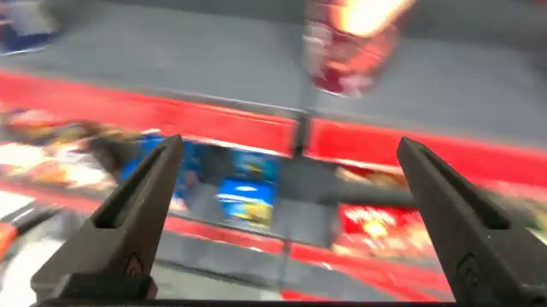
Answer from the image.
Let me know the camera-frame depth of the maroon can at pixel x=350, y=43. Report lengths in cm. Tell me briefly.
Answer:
That's 22.3cm.
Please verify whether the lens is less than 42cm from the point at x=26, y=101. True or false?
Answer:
True.
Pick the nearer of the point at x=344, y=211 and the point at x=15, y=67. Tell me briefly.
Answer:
The point at x=15, y=67 is in front.
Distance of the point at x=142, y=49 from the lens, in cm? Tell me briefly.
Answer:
It's 31.8cm away.
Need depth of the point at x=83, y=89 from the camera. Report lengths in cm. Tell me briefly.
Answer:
28.4cm or so.
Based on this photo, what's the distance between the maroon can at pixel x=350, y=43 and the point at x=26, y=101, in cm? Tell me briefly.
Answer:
Best guess: 34.9cm.
